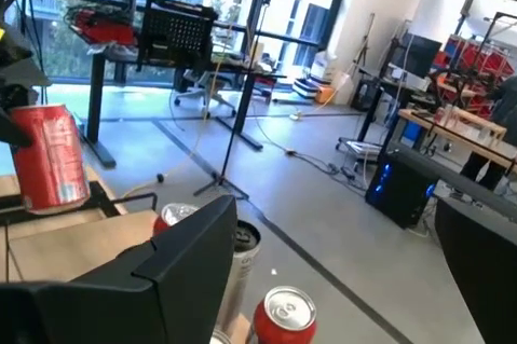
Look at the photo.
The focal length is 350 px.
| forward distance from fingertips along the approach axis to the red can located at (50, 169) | 0.255 m |
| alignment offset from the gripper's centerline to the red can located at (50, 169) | 0.303 m to the left, 0.101 m down |
